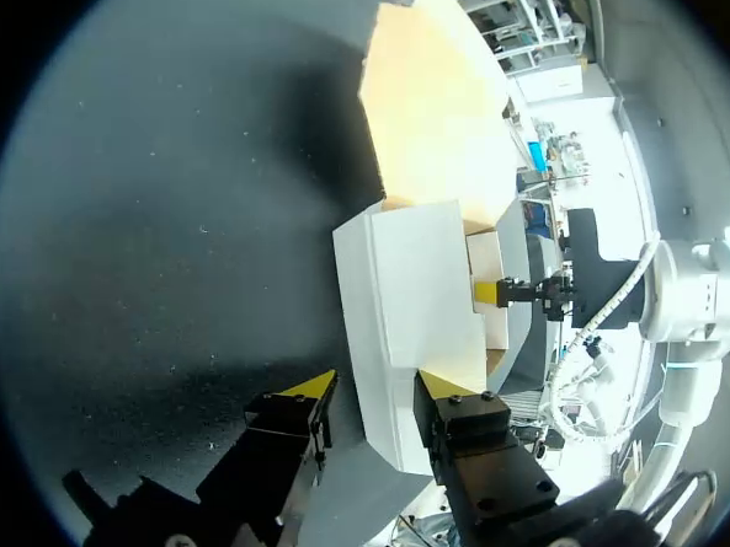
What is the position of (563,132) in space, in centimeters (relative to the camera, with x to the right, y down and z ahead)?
(327.8, -245.6, 291.8)

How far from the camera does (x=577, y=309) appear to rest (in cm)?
17.1

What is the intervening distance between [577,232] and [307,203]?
222 mm

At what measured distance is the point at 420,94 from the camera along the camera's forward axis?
4.40 inches

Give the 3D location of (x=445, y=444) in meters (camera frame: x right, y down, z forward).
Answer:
(0.024, 0.053, 0.065)

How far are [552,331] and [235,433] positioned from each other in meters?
1.521

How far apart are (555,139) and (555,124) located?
10.92 inches

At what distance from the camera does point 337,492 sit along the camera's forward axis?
0.421 feet

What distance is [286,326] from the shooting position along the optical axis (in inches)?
4.87

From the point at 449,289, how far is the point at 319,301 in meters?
0.069

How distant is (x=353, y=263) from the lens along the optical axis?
0.130 meters

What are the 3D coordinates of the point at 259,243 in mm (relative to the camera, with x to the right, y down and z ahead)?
(-51, -14, 117)

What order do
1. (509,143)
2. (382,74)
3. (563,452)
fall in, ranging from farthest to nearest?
(563,452)
(509,143)
(382,74)

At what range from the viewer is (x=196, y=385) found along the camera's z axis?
3.43 inches

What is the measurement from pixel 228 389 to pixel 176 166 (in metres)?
0.104

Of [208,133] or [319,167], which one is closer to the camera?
[208,133]

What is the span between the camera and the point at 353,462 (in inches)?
5.59

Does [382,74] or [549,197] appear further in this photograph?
[549,197]

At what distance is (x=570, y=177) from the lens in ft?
10.125

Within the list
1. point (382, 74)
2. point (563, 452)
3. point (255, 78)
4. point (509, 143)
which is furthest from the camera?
point (563, 452)

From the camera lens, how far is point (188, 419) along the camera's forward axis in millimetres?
81
